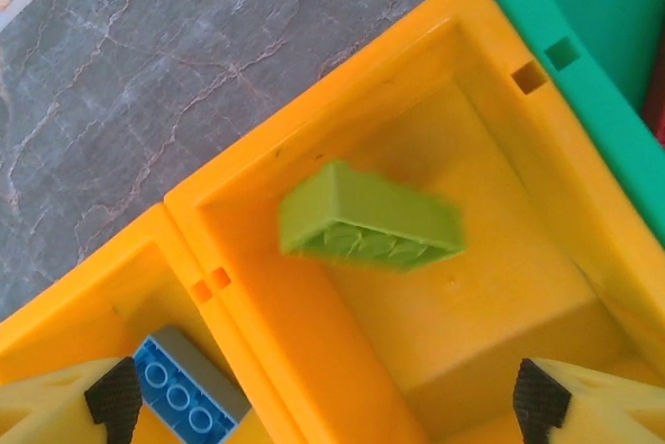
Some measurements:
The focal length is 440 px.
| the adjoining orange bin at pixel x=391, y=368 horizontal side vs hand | Right |
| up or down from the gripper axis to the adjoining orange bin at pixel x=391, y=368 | Down |
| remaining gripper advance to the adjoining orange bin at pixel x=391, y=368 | 90 millimetres |
